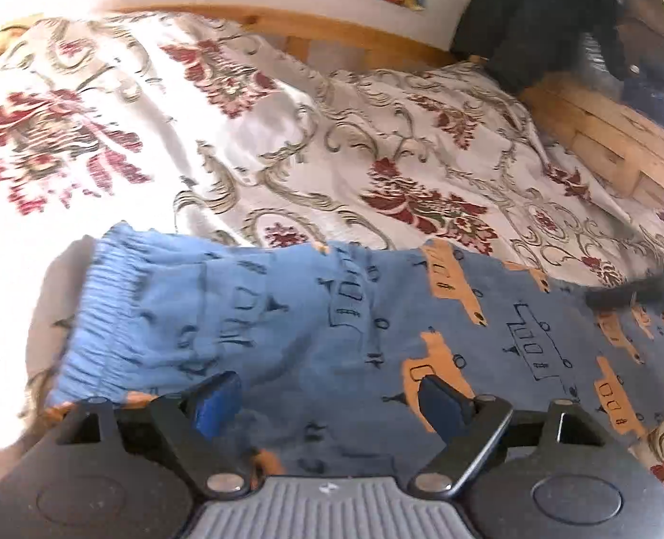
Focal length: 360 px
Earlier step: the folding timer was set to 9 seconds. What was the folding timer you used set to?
The folding timer was set to 9 seconds.

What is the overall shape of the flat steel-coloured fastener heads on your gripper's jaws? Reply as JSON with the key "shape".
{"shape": "round"}

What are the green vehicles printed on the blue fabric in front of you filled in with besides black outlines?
They're orange, not green.

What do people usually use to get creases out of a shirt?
An iron

What distance separates the bed seen at (374, 154) from the camera?
43.6 cm.

Estimate how far from the lens point (248, 376) is.
15.9 cm.

Need depth of point (396, 382) from the camera.
18.8 cm.

Estimate depth: point (510, 144).
54.1 cm.

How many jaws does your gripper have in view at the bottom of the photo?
Two jaws

